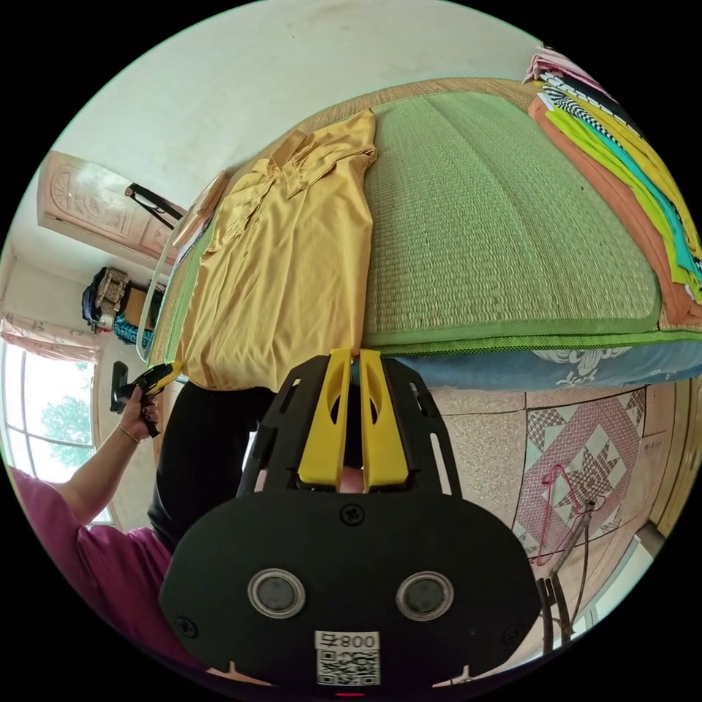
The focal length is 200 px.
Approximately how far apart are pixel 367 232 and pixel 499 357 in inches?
7.30

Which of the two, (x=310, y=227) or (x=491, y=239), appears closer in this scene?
(x=491, y=239)

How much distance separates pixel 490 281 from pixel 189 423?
49.4 centimetres

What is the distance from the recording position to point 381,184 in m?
0.233

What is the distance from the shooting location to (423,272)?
18.0 centimetres

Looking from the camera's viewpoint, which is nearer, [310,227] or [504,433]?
[310,227]

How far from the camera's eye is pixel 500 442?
1.671ft

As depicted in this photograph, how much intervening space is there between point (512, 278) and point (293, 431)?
198 mm

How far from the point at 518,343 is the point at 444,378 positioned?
0.258 ft

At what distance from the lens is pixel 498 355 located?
0.144 meters

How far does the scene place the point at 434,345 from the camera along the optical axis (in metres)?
0.163

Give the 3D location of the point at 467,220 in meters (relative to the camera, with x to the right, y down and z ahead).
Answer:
(0.119, -0.145, 0.167)

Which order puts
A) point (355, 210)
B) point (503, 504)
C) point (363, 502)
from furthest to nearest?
point (503, 504) > point (355, 210) > point (363, 502)

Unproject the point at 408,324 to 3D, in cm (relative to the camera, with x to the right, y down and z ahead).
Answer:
(4.7, -3.0, 17.6)

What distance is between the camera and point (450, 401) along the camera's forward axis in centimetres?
61.6

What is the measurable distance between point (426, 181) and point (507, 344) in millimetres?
231

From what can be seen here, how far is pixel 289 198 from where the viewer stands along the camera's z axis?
30.0 centimetres

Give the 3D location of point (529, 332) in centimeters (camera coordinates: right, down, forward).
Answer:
(13.8, -2.0, 12.5)

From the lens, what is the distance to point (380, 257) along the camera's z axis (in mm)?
207

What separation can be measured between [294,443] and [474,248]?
0.696ft

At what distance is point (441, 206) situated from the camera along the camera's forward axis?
0.605 feet

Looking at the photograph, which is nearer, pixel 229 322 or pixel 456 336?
pixel 456 336

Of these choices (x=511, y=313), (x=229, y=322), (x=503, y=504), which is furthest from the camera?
(x=503, y=504)
